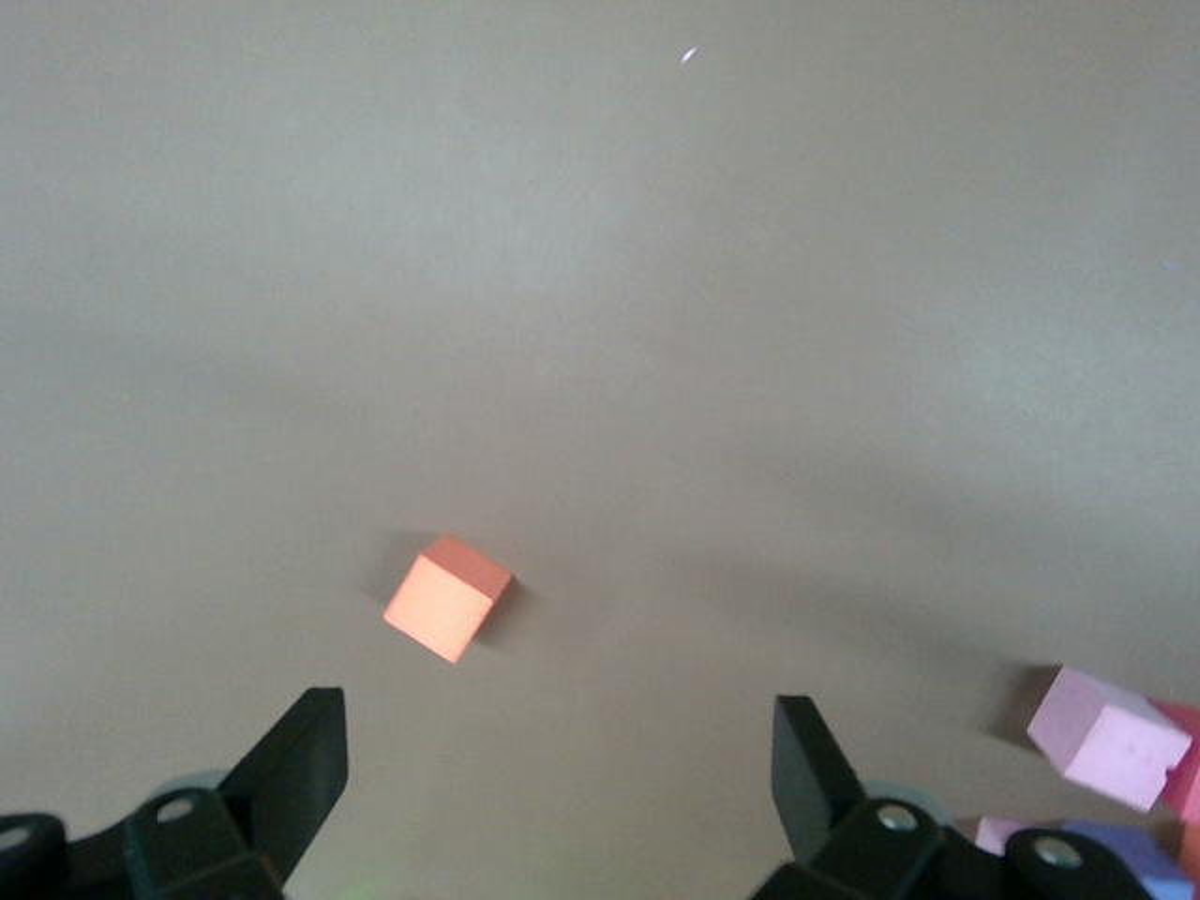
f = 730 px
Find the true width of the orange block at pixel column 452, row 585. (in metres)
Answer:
Approximately 0.063 m
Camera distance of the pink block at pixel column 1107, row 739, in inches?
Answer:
Approximately 19.3 in
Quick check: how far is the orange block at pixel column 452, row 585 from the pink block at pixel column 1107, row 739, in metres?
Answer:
Approximately 0.463 m
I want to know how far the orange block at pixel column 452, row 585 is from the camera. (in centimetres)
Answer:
Approximately 52.0 cm
